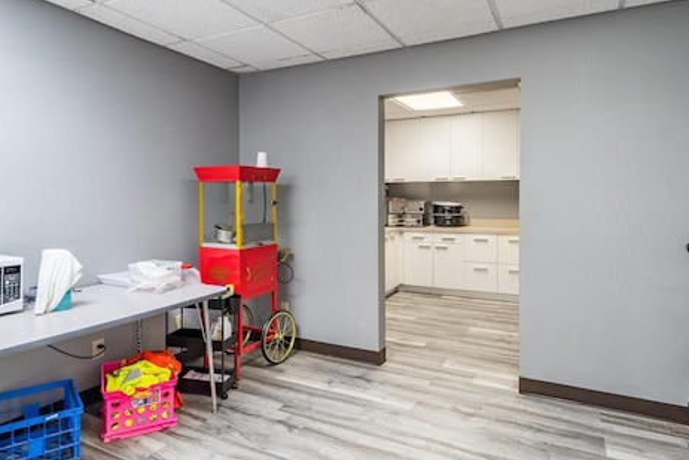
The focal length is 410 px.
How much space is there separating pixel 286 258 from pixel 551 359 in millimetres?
2208

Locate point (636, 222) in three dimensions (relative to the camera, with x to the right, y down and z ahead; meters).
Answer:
(1.84, -0.05, 2.53)

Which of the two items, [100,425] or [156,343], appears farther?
[156,343]

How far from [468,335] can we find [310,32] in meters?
3.15

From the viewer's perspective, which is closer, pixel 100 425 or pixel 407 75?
pixel 100 425

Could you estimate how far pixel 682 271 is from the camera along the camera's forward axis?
8.00ft

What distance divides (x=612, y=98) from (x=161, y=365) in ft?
10.9

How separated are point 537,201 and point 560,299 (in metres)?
0.68

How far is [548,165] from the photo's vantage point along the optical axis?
273 centimetres

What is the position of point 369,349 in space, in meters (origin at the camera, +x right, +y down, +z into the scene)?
(0.22, 0.98, 3.49)

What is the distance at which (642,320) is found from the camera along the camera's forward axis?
8.41 feet

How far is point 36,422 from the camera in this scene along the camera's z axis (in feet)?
7.09

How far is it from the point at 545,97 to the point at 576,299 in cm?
138

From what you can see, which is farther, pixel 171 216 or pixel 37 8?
pixel 171 216

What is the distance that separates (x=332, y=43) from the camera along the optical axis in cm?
301

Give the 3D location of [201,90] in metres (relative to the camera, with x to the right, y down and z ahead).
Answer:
(-1.24, -1.23, 3.48)

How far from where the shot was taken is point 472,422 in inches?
102

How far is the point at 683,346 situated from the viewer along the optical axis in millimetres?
2473

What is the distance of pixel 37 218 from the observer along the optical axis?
2.48m

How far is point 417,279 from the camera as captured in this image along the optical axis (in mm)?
5776

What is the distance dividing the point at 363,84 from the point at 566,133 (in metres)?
1.59
